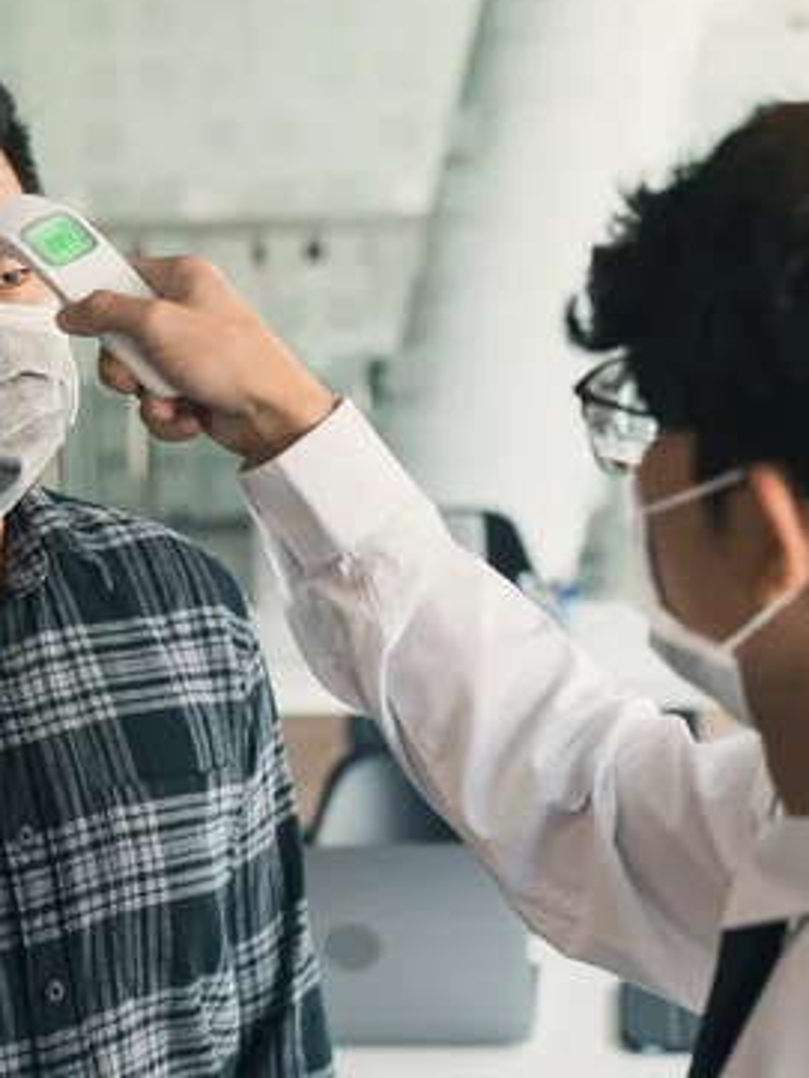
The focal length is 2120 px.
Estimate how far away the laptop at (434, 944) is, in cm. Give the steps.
Edges: (312, 941), (529, 941)
Actual size ≈ 24.9 cm
Size in the image = 529 - 312 = 217 px
Depth = focal length × actual size / size in the image = 2120 × 24.9 / 217 = 243.3 cm
